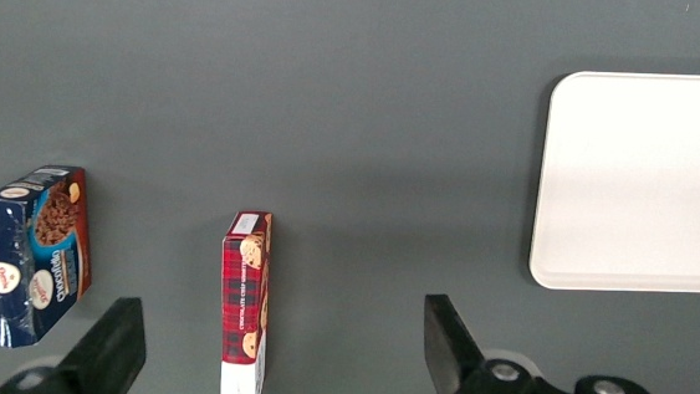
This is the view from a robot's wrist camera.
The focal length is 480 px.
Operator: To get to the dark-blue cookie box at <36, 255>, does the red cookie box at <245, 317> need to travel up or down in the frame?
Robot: up
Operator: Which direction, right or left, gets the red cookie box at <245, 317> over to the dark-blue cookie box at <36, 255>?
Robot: left
